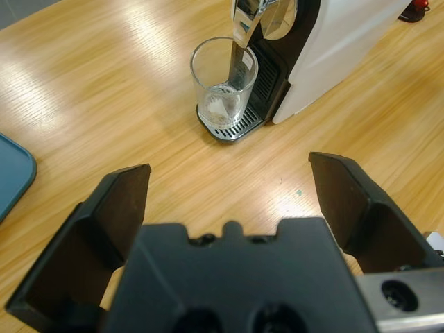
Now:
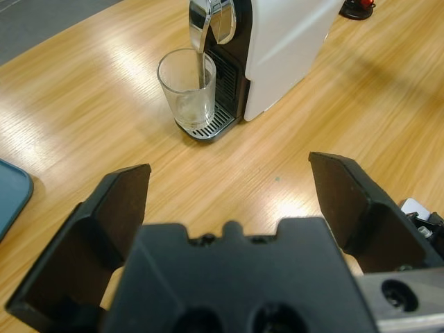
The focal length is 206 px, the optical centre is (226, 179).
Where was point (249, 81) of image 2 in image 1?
[290, 84]
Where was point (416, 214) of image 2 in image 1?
[441, 252]
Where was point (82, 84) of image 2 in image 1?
[97, 58]
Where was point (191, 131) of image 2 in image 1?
[214, 129]
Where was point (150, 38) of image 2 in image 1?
[178, 11]
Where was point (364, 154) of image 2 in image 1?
[395, 177]
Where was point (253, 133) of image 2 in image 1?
[279, 138]
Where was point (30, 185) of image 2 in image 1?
[33, 167]
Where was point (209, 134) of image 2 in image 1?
[233, 136]
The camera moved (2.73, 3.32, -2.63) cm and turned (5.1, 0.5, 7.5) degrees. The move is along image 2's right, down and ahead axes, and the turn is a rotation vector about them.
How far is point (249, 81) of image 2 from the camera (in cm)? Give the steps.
In image 1: (290, 84)
Lens distortion: small
With the camera's turn undone = (290, 84) rotated by (-5.1, -0.5, -7.5) degrees = (274, 99)
Shift in x = 274 - 249 = 25 px
Pixels from centre = 274 - 226 = 48 px
Depth = (focal length × move right - pixels from centre × move ahead) / shift = (206 × 2.73 - 48 × (-2.63)) / 25 = (562.38 - (-126.24)) / 25 = 688.62 / 25 = 27.5 cm
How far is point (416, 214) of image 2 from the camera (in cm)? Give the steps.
In image 1: (441, 252)
Lens distortion: too large to triangulate
Depth ≈ 28.3 cm
